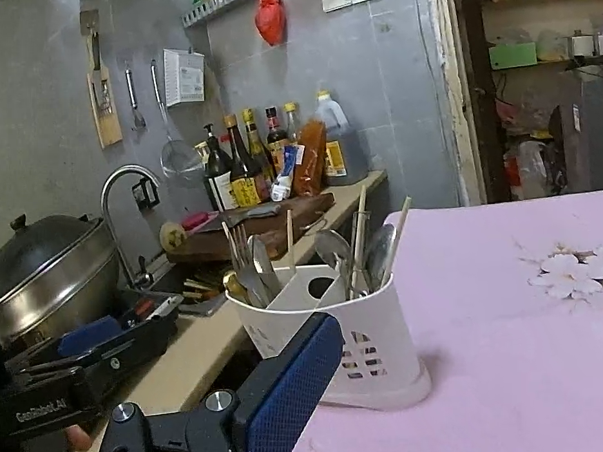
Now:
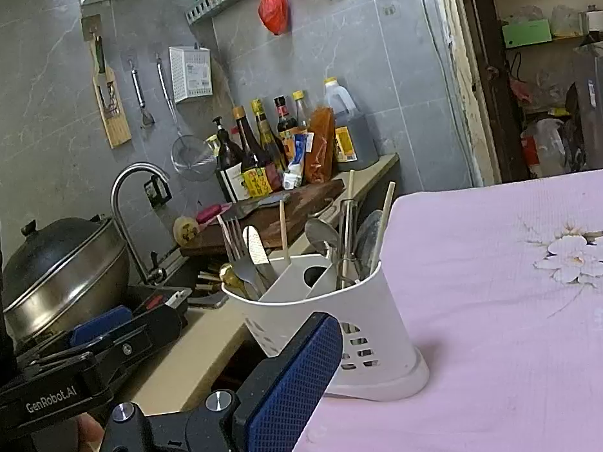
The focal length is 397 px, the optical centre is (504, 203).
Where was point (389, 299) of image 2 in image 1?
[398, 311]
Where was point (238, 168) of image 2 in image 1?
[227, 177]
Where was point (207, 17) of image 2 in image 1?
[202, 21]
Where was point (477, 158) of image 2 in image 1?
[464, 177]
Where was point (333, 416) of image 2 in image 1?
[336, 424]
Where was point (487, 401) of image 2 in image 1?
[491, 409]
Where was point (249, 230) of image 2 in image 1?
[254, 238]
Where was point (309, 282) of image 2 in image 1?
[315, 292]
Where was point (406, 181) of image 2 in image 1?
[394, 198]
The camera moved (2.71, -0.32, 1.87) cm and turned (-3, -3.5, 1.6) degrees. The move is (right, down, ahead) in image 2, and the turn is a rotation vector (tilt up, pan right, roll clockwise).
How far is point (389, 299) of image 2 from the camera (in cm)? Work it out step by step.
Same point in image 1: (398, 311)
Lens distortion: too large to triangulate
Depth by eye ≈ 31.1 cm
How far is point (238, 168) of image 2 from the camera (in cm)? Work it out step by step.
Same point in image 1: (227, 177)
Lens distortion: too large to triangulate
Depth by eye ≈ 88.3 cm
